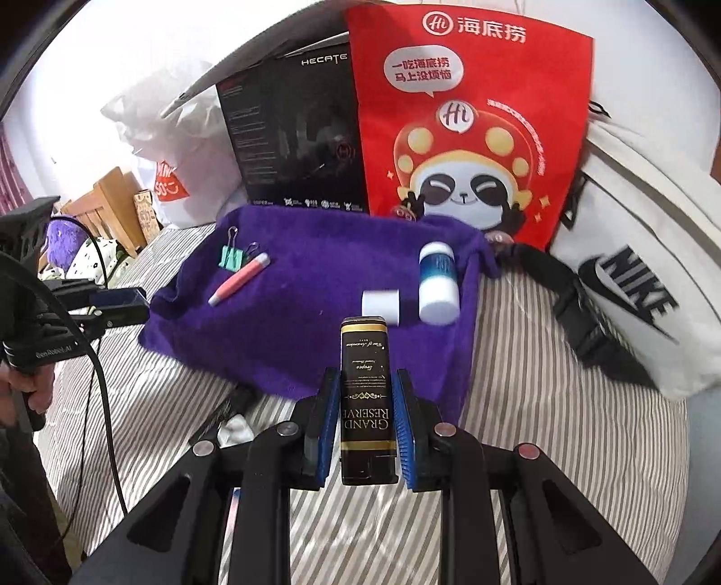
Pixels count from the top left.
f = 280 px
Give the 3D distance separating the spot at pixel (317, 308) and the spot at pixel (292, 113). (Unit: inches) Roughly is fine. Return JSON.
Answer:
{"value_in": 9}
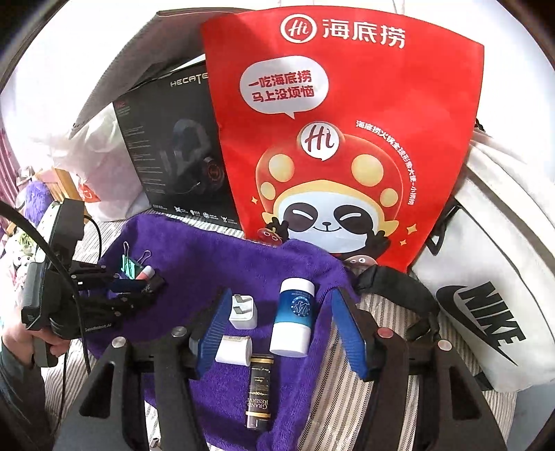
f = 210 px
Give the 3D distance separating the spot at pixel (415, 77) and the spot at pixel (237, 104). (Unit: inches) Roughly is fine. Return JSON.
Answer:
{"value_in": 6}
